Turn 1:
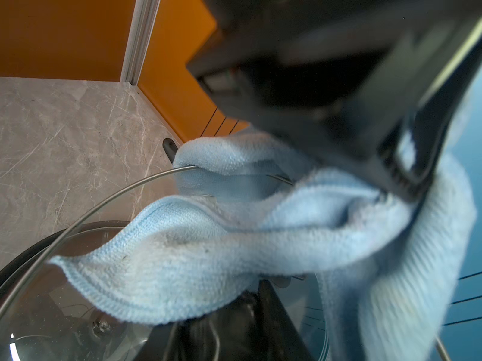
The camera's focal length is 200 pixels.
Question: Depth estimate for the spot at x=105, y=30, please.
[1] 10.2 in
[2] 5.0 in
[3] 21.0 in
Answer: 3

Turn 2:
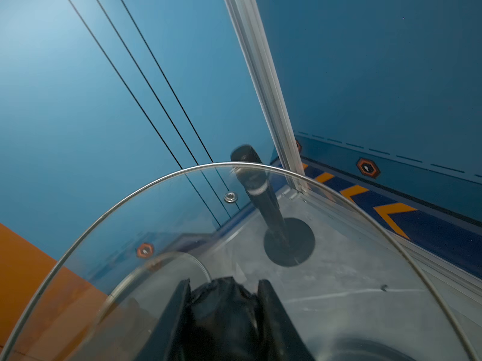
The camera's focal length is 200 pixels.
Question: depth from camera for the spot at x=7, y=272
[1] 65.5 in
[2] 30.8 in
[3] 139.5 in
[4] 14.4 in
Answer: 4

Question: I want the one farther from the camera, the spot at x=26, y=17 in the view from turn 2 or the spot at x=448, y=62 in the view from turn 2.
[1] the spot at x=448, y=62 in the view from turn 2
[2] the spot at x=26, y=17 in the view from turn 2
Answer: 2

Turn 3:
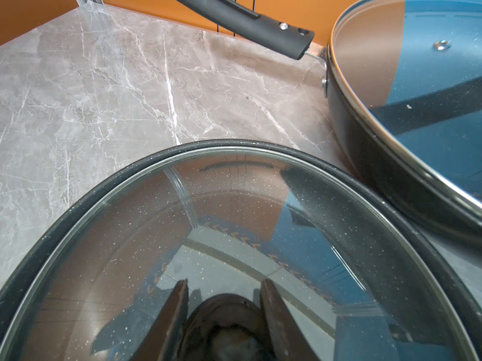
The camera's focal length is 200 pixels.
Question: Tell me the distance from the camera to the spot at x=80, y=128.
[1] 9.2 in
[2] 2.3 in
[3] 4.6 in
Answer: 1

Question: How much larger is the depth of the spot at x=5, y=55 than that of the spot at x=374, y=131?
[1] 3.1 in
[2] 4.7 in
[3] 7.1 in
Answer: 3

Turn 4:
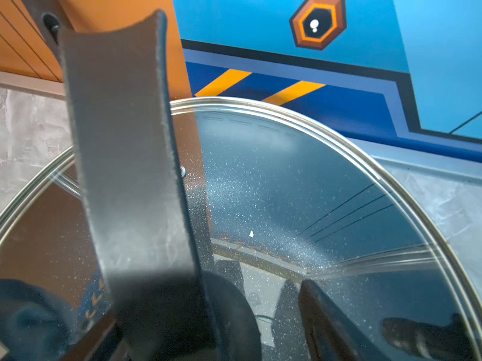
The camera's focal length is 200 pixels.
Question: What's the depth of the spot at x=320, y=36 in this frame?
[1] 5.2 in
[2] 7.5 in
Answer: 2

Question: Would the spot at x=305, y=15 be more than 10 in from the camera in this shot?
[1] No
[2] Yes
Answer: 1

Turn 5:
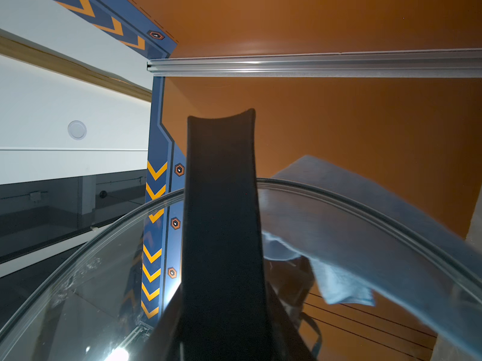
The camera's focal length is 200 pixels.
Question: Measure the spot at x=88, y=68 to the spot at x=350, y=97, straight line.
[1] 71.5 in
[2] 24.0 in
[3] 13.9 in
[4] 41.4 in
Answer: 1

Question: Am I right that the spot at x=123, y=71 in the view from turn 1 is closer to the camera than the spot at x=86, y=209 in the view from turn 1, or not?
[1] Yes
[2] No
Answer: 2

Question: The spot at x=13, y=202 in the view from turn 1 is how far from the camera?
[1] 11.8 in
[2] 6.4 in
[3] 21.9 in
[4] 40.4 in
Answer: 1

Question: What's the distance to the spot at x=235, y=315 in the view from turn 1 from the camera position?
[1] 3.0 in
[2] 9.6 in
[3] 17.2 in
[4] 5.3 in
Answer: 1

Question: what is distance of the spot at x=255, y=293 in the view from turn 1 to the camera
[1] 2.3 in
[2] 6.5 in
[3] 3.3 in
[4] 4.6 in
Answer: 3

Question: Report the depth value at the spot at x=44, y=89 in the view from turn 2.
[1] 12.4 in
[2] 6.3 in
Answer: 1

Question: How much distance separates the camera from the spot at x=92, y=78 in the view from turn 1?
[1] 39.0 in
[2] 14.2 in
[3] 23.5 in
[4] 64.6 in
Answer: 3

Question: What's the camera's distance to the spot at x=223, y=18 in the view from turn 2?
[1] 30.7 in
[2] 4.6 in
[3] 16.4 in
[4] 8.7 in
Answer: 3

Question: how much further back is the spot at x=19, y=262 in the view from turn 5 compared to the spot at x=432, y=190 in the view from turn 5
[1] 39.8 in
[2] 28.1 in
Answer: 2

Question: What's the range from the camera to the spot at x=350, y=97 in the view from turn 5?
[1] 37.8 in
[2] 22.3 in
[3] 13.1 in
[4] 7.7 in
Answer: 2

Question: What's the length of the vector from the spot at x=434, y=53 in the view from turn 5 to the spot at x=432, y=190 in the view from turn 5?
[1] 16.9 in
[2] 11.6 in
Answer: 2

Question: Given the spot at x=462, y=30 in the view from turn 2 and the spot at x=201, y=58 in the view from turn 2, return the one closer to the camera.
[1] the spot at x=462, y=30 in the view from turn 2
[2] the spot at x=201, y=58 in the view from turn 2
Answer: 1

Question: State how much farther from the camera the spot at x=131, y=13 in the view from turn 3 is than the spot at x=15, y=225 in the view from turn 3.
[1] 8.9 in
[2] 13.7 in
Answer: 1

